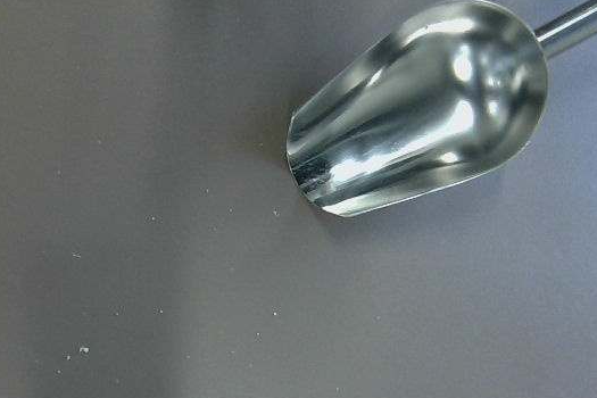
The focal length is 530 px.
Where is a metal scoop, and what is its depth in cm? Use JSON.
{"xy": [440, 102], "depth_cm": 30.5}
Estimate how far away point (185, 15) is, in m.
0.323
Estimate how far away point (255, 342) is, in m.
0.329
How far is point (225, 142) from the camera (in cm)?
32.6
